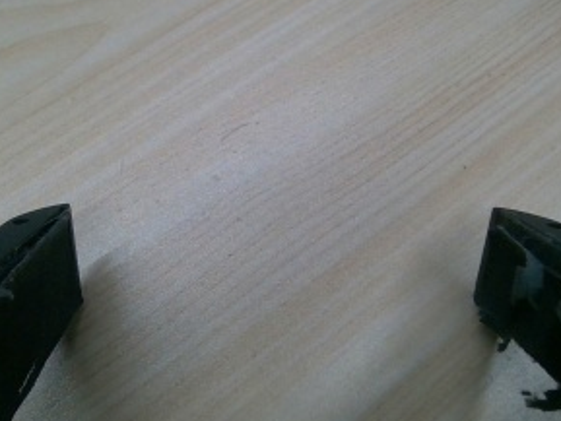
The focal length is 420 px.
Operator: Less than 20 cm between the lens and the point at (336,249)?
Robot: yes
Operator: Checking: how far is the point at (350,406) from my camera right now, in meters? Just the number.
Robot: 0.091
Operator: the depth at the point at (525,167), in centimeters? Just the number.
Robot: 12.0
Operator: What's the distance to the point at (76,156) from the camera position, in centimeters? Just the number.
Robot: 11.1
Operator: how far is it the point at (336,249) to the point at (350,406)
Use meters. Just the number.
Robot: 0.035
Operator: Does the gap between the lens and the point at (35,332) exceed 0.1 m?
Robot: no
